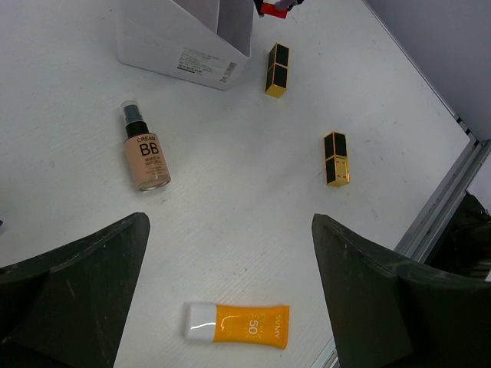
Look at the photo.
[request] Seen in this image, does the gripper lie left or right of the white cap at x=202, y=313? Answer in JSON.
[reply] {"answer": "right"}
[request] What 3D move in camera directions (left/right, up/down, forward/back) takes the white box at x=195, y=41 to the position of the white cap at x=202, y=313? Answer in cm. Positive means right and up and forward. Answer in JSON.
[reply] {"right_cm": 0.9, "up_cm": -27.8, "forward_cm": -1.4}
[request] Assuming the beige bottle stays put, should the white box at x=195, y=41 be carried down or up in the picture to reach it? Answer in JSON.
[reply] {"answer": "down"}
[request] OK, so which way does the beige bottle need to be slid to line up with the gripper, left or right in this view? Answer in JSON.
[reply] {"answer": "right"}
